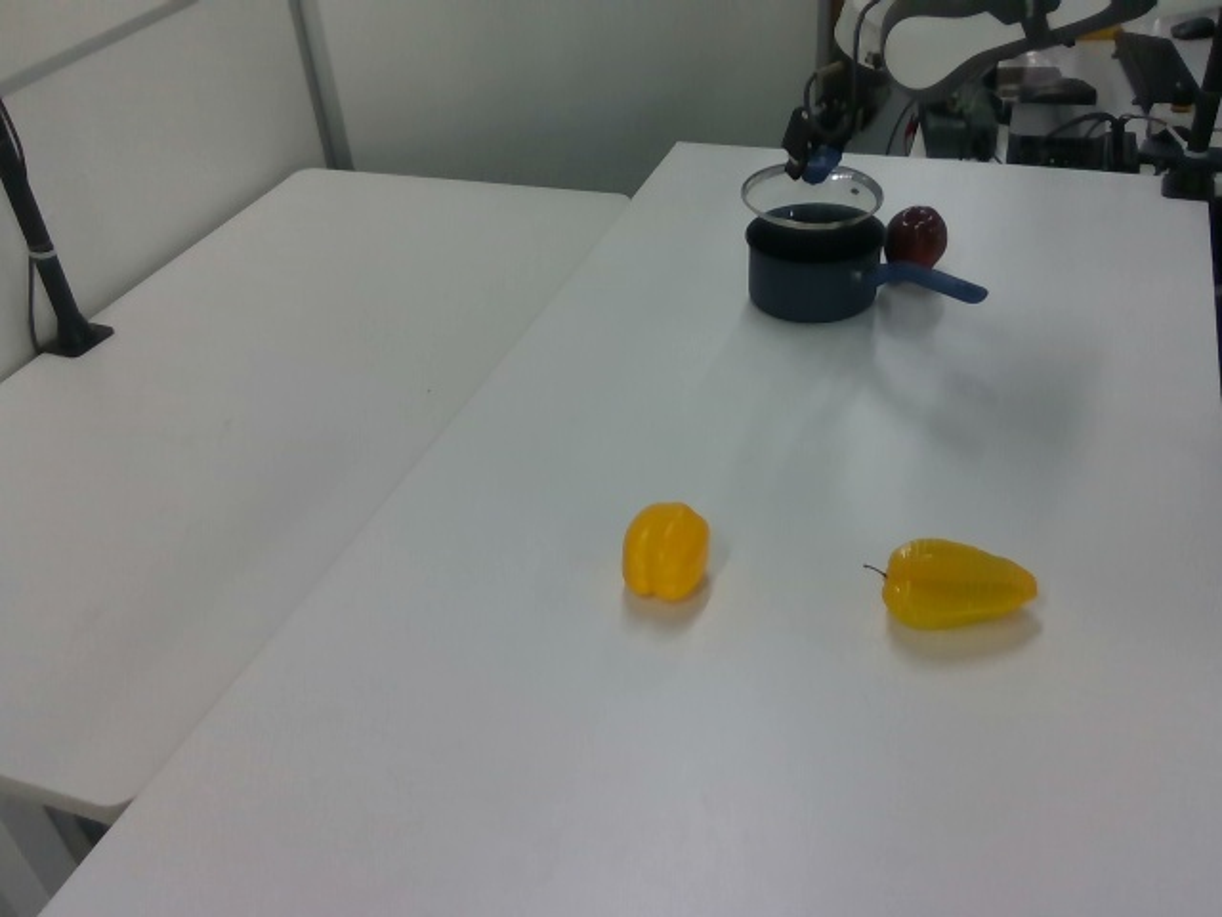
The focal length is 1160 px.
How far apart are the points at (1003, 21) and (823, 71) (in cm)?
28.3
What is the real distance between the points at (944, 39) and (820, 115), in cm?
24.9
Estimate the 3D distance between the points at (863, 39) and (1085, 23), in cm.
26.5
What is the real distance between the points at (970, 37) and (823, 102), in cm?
26.0
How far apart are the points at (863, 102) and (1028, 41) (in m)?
0.266
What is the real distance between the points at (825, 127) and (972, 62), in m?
0.271
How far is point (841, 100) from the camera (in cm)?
126.9
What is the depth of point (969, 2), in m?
1.036
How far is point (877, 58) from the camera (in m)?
1.208
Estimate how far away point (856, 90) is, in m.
1.254
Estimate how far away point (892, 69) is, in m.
1.098
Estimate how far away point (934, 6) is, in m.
1.053
